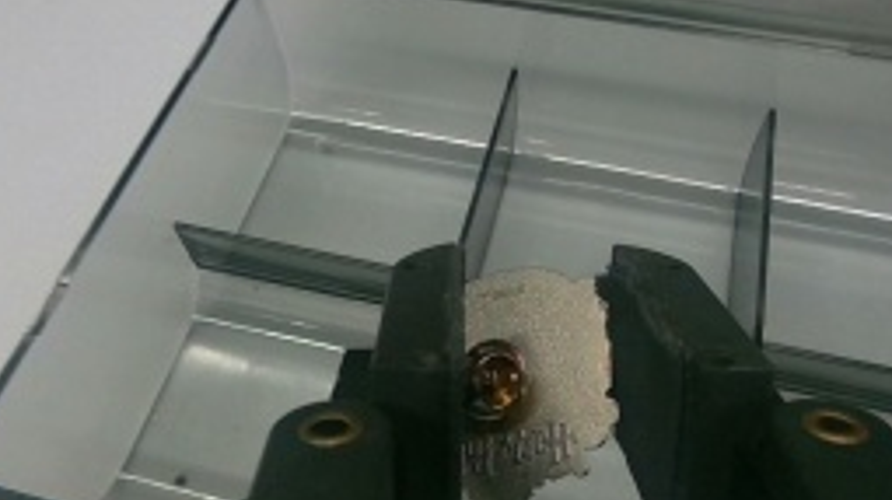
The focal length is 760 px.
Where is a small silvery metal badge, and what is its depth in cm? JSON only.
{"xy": [543, 414], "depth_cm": 9.0}
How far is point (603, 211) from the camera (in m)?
0.19
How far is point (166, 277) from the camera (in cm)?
15.8
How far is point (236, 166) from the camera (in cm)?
17.9
